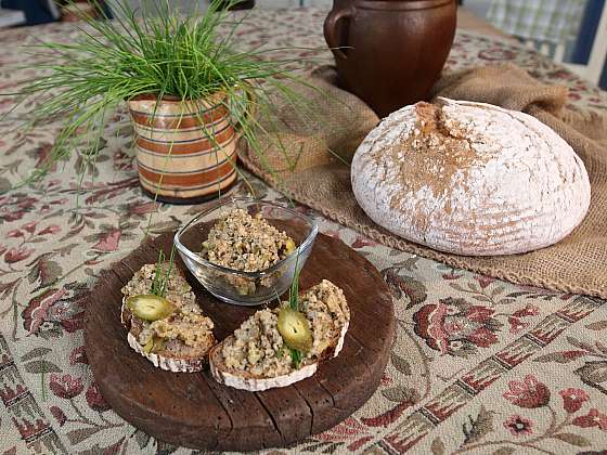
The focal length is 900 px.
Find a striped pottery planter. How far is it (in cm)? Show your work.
Location: (183, 147)
Endpoints: (143, 95), (218, 194)
Size in pixels = sqrt((218 - 143)**2 + (194 - 95)**2) = 124 px
True size ~ 12.3 cm
Distance = focal length * true size / size in pixels = 900 * 12.3 / 124 = 89.3 cm
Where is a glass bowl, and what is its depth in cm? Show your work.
Location: (246, 280)
Endpoints: (181, 258), (311, 246)
Size in pixels = sqrt((311 - 181)**2 + (258 - 246)**2) = 131 px
True size ~ 10.7 cm
Distance = focal length * true size / size in pixels = 900 * 10.7 / 131 = 73.5 cm
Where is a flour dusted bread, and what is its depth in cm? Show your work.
Location: (470, 179)
Endpoints: (353, 164), (588, 196)
Size in pixels = sqrt((588 - 353)**2 + (196 - 164)**2) = 237 px
True size ~ 21.8 cm
Distance = focal length * true size / size in pixels = 900 * 21.8 / 237 = 82.8 cm
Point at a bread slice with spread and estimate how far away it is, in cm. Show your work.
Location: (283, 341)
Endpoints: (215, 378), (347, 306)
Size in pixels = sqrt((347 - 215)**2 + (378 - 306)**2) = 150 px
True size ~ 11.2 cm
Distance = focal length * true size / size in pixels = 900 * 11.2 / 150 = 67.2 cm
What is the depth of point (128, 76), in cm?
85.8
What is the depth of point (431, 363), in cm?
72.7
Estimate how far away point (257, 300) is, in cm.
74.2
